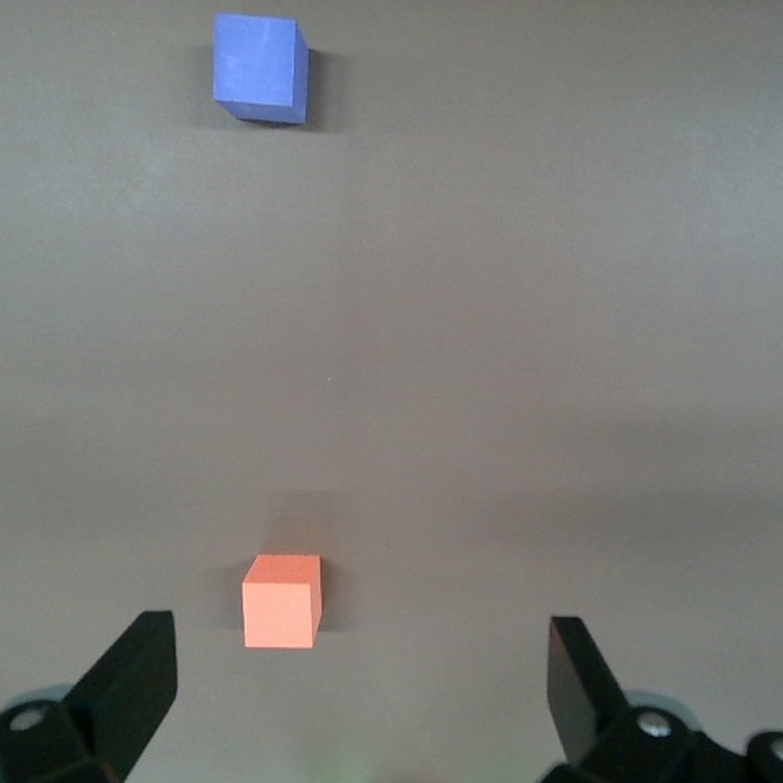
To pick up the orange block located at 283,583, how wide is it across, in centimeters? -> Maybe 6.8 centimeters.
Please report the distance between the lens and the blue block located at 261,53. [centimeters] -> Roughly 46.5 centimeters.
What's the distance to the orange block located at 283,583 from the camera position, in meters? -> Approximately 0.556 meters.
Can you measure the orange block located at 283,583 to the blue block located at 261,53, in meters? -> About 0.427 meters.
